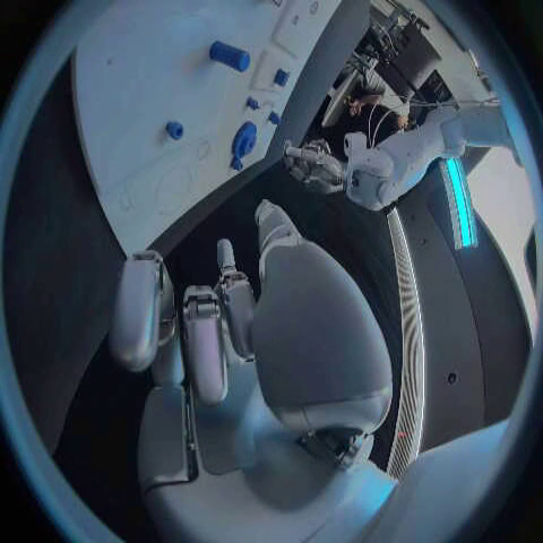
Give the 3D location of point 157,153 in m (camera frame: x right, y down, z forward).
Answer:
(-0.112, -0.097, 0.116)

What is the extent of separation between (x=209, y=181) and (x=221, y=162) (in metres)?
0.034

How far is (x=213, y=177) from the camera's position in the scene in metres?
0.249

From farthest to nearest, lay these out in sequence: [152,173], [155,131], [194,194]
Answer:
[194,194] > [152,173] > [155,131]

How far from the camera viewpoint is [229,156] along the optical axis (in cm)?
25.2

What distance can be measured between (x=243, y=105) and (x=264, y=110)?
0.247ft

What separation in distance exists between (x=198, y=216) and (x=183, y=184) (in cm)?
12.5

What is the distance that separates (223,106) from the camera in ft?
0.504

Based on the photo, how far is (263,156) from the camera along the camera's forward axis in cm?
39.8

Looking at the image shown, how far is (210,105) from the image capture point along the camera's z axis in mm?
135

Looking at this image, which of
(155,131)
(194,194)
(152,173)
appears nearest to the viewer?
(155,131)

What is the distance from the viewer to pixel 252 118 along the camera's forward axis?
228mm

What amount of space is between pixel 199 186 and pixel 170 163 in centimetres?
8.8

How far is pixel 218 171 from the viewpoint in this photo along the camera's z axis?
0.831 feet

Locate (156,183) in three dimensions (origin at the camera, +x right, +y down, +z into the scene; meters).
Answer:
(-0.129, -0.082, 0.142)

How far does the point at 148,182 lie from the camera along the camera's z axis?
129 millimetres

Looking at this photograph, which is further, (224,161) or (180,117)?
(224,161)

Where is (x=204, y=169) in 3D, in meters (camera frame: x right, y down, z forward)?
(-0.099, -0.129, 0.211)

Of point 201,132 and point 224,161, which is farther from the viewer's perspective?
point 224,161

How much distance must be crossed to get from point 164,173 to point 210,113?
0.082 metres

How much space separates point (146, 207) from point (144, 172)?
4.2cm

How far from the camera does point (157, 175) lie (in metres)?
0.136

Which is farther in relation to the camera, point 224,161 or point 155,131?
point 224,161
